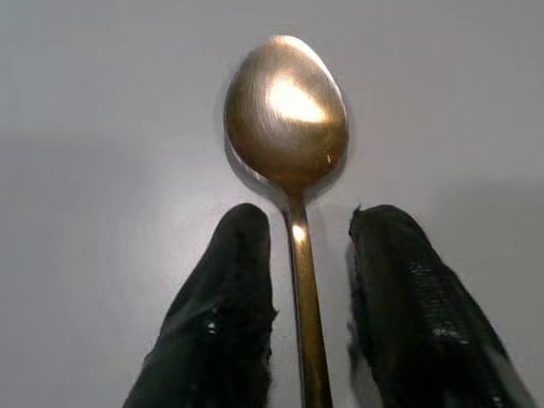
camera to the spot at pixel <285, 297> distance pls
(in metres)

0.103 m

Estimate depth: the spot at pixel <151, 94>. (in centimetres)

12.8 cm

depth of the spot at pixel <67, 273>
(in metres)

0.107 m

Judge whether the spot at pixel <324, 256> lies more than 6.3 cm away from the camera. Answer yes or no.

yes

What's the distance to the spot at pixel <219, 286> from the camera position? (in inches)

2.7 in

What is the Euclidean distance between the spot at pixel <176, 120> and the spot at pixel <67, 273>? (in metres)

0.054 m

